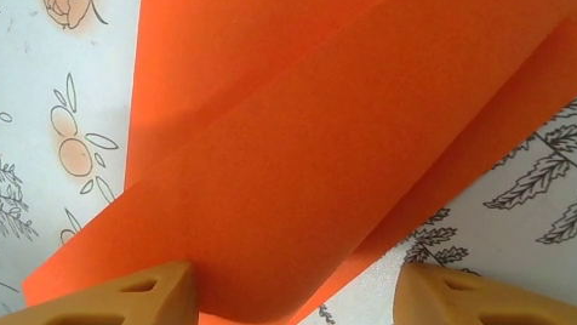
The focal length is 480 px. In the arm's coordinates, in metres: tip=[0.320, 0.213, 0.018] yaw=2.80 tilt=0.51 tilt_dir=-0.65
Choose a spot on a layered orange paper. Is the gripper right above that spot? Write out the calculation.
Layered orange paper: pixel (326, 87)
Going straight down, the gripper lands at: (302, 284)
Gap right in the image ≈ 0.006 m
Gap up in the image ≈ 0.041 m
Image right, in the arm's axes = (cos(yaw), sin(yaw)) = (cos(2.80), sin(2.80)) = (-0.942, 0.335)
Image up, in the arm's axes = (-sin(yaw), cos(yaw)) = (-0.335, -0.942)
Move = gap right × image right + gap up × image up = 0.006 × (-0.942, 0.335) + 0.041 × (-0.335, -0.942) = (-0.019, -0.037) m
Goal = tip + move = (0.320, 0.213) + (-0.019, -0.037) = (0.301, 0.176) m
Distance to move = √((-0.019)² + (-0.037)²) = 0.042 m
Lined up (within 0.02 m)? 0.042 ≥ 0.02, so no
